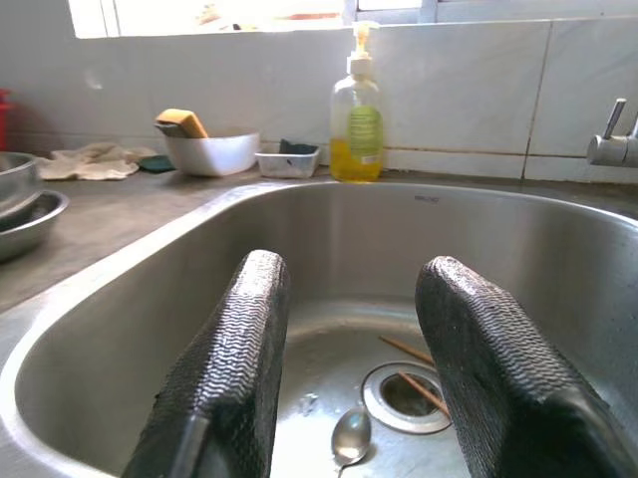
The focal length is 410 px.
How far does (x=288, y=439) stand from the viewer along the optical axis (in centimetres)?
38.8

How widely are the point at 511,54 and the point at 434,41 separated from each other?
9.3 cm

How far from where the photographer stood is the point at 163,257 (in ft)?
1.083

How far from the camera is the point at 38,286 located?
0.264 meters

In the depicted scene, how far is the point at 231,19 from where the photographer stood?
2.558ft

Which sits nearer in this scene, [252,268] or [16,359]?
[252,268]

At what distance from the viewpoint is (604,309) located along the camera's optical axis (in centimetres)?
40.4

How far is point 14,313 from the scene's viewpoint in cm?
23.3

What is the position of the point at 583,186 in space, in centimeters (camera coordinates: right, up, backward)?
(32.6, 5.8, -49.1)

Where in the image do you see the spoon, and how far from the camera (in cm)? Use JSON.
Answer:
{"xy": [351, 434], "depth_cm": 37.0}

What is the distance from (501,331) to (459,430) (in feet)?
0.090

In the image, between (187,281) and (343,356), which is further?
(343,356)

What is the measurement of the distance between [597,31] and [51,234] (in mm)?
602

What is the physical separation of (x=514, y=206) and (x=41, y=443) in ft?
1.566

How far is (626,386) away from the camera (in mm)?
378

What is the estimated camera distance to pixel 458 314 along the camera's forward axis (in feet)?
0.259

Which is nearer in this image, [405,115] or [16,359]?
[16,359]

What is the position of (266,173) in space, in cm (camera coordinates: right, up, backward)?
(-6.8, 8.0, -53.4)
